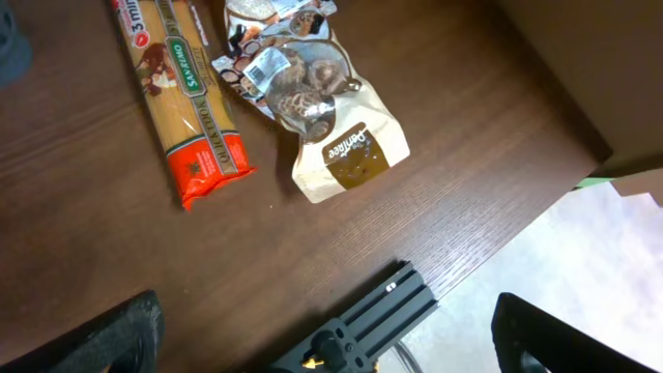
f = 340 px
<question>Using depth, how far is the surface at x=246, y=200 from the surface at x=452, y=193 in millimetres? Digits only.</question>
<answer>256</answer>
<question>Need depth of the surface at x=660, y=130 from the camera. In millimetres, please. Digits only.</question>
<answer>420</answer>
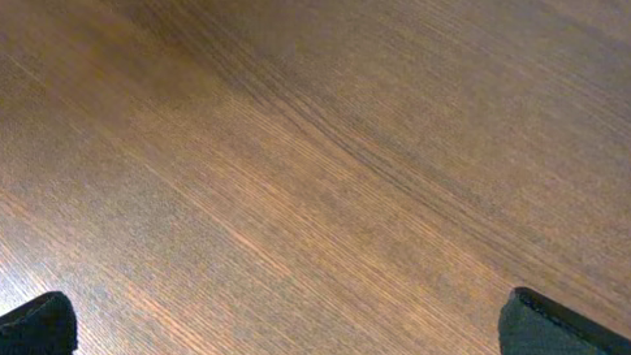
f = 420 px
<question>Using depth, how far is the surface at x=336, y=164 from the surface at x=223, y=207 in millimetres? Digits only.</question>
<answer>96</answer>
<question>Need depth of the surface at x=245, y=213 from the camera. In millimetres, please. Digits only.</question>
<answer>321</answer>
